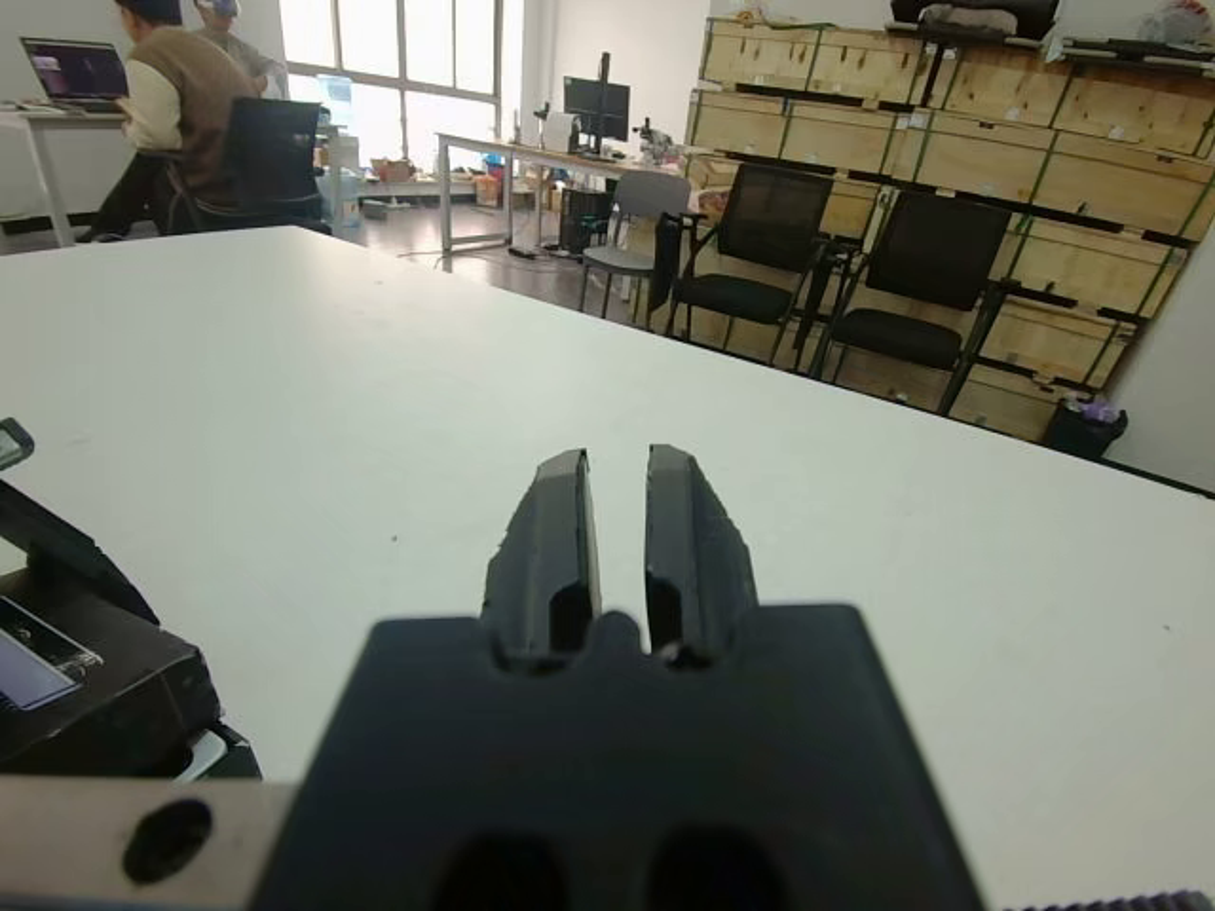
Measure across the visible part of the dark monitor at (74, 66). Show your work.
True size ≈ 19.5 cm
Edge pixels: (74, 42), (74, 97)
Size in pixels = 97 - 42 = 55 px
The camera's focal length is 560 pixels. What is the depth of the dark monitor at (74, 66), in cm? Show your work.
Distance from the camera = focal length · true size / size in pixels = 560 · 19.5 / 55 = 198.5 cm
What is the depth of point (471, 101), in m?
4.742
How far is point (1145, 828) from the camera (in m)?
0.206
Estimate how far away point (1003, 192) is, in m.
2.376
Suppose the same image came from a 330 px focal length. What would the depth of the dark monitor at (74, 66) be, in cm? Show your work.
Distance from the camera = focal length · true size / size in pixels = 330 · 19.5 / 55 = 117.0 cm
